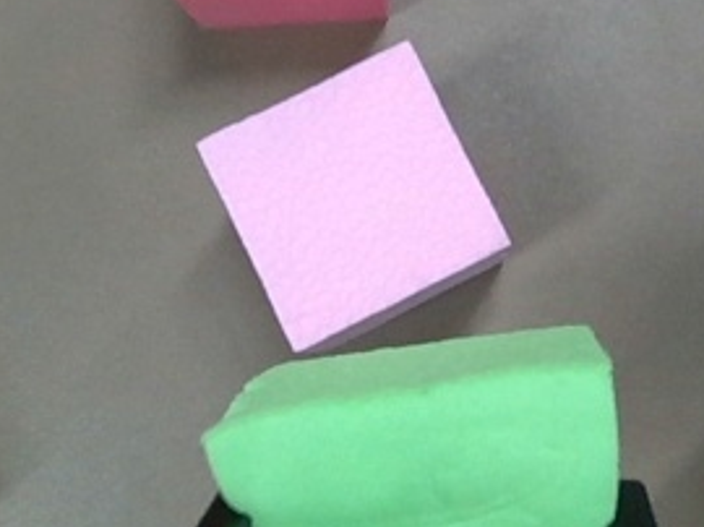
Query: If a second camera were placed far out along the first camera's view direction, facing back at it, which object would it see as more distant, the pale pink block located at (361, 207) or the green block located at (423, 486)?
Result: the green block
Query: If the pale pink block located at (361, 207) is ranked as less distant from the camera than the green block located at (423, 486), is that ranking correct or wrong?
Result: wrong
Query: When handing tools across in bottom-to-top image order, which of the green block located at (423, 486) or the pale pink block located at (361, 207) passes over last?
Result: the pale pink block
